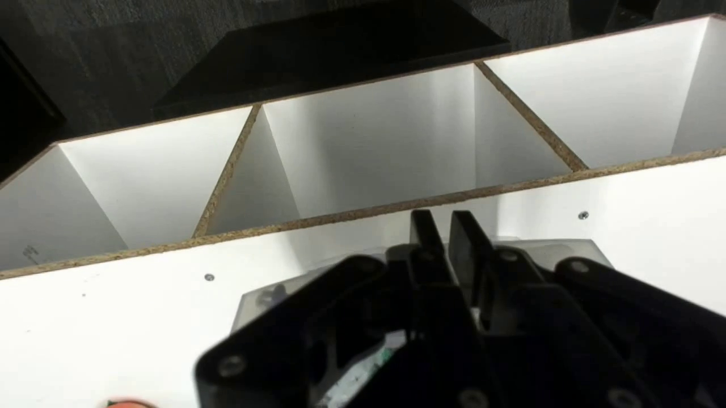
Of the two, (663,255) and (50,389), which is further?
(50,389)

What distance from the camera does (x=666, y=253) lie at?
346mm

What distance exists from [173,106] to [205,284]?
1.172ft

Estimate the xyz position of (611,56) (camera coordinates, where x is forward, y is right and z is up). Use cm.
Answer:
(55.6, 32.9, 20.0)

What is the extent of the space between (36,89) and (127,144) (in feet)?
2.210

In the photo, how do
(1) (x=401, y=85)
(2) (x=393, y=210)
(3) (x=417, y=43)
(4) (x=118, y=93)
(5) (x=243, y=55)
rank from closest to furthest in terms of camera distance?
(2) (x=393, y=210), (1) (x=401, y=85), (3) (x=417, y=43), (5) (x=243, y=55), (4) (x=118, y=93)

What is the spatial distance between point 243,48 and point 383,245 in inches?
25.21

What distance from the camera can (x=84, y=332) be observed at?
369 mm

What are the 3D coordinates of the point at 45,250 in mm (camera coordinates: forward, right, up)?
(533, -408, -57)

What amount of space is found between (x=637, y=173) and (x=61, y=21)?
1174mm

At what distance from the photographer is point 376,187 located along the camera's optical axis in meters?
0.652

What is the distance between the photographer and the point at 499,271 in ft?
0.395

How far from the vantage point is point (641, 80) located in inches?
22.71

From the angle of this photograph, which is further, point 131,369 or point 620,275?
point 131,369

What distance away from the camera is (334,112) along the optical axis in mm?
579

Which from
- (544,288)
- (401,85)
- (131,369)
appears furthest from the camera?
(401,85)

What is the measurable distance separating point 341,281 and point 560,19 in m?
1.116

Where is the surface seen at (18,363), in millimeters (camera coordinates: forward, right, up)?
(390, -324, -148)

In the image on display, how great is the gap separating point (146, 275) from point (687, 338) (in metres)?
0.346

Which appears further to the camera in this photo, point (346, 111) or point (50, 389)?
point (346, 111)

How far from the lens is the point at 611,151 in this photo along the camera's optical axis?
2.093 feet

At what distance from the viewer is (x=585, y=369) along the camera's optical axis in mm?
74

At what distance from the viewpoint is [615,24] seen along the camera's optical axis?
2.924 ft
